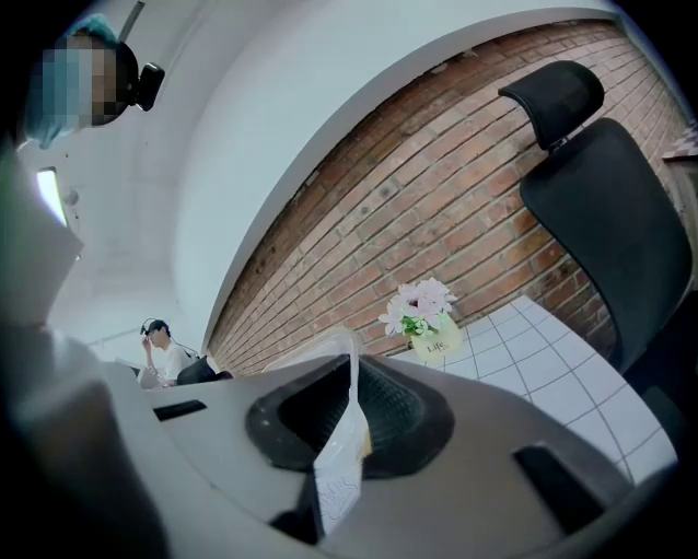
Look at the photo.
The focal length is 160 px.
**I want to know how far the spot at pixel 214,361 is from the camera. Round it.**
about 207 centimeters

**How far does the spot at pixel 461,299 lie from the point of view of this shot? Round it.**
about 41 centimeters

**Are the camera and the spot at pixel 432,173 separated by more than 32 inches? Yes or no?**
no

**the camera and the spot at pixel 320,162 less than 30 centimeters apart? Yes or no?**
no

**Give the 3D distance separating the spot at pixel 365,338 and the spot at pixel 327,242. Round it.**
about 38 centimeters

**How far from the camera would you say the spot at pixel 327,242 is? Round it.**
about 59 centimeters

